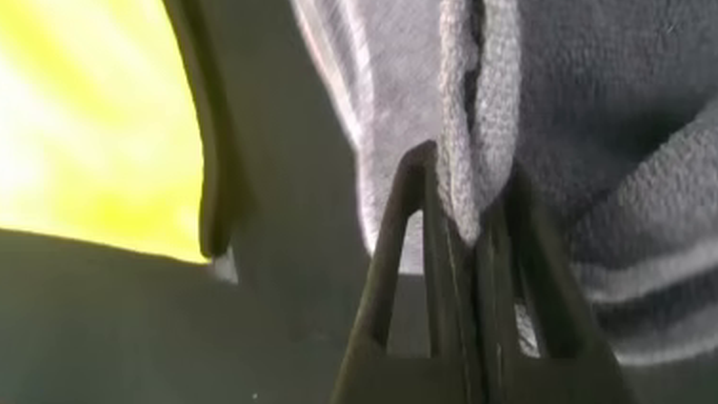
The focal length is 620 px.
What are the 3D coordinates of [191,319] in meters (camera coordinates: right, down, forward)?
(-0.097, 0.068, 0.372)

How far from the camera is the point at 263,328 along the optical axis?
1.141 ft

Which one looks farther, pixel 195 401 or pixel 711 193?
pixel 195 401

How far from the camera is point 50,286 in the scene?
422mm

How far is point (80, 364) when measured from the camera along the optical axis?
1.484 feet

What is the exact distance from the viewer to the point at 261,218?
0.310m

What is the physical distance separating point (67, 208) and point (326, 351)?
16.7 centimetres

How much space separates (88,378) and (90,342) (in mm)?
40

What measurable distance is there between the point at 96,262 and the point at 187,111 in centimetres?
15.1

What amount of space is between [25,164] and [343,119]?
0.202 meters

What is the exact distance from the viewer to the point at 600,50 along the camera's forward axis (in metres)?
0.185

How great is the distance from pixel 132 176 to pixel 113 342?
150 mm

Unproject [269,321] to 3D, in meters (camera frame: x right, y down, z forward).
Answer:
(-0.048, 0.065, 0.344)

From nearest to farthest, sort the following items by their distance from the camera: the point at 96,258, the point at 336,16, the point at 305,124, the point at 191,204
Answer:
the point at 336,16
the point at 305,124
the point at 191,204
the point at 96,258

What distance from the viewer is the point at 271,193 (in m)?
0.300

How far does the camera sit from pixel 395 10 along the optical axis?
0.707 ft

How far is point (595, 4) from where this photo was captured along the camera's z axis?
0.180m

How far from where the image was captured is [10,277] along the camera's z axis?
438mm

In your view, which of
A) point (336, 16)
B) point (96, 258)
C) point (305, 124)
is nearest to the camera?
point (336, 16)

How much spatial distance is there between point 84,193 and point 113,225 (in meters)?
0.024

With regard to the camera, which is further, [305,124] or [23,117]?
[23,117]

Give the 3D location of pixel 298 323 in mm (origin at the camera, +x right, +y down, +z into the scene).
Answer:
(-32, 64, 334)

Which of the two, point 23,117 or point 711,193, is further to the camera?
point 23,117
